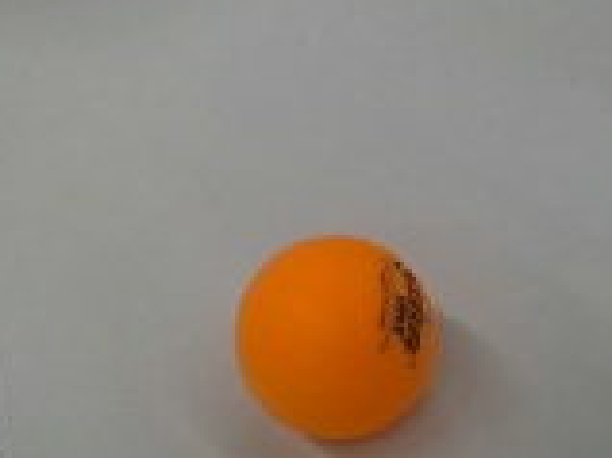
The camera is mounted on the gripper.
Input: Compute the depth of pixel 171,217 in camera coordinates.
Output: 22.1 centimetres
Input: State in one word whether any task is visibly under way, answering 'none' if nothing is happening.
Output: None
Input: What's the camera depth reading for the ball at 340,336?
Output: 15.2 centimetres
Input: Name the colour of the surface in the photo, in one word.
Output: Grey
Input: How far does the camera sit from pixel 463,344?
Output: 18.7 centimetres
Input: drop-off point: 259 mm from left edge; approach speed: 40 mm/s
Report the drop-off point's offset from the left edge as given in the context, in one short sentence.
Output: The drop-off point is 259 mm from the left edge.
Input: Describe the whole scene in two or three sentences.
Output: An orange ball with dark printed markings on its right side rests on a plain, pale grey surface. It casts a soft shadow, and nothing else is in view.
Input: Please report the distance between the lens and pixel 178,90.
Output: 25.6 centimetres
